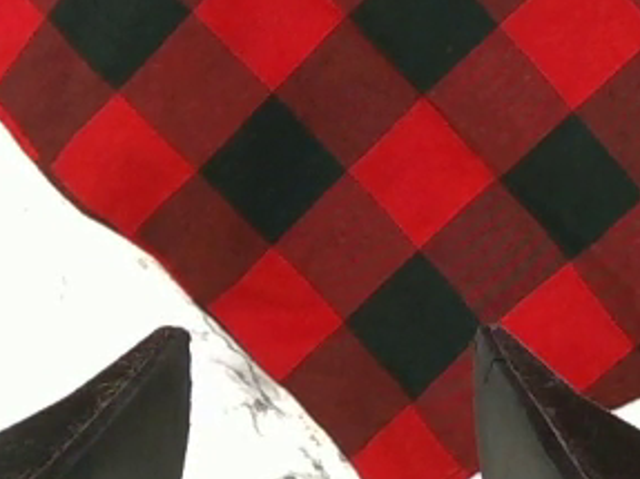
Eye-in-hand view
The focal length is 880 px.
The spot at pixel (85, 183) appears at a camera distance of 31 cm.
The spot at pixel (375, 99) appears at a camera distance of 31 cm.
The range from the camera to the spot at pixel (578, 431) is 9 cm.
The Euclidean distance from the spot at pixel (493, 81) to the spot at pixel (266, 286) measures 11 cm.
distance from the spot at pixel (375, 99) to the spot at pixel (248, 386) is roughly 12 cm
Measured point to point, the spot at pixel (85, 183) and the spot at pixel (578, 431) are 25 cm apart.
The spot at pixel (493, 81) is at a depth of 31 cm.
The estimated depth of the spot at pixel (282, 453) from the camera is 34 cm.
